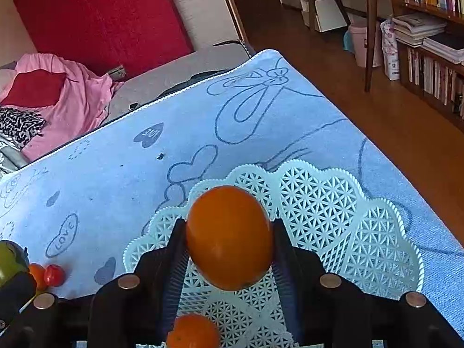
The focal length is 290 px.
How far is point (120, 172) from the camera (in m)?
0.434
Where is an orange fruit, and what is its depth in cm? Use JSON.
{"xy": [228, 228], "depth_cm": 10.5}
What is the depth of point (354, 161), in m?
0.285
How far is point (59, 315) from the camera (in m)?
0.061
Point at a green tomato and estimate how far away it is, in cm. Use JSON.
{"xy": [5, 259], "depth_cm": 12.5}
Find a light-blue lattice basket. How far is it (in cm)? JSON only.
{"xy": [371, 236], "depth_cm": 16.1}
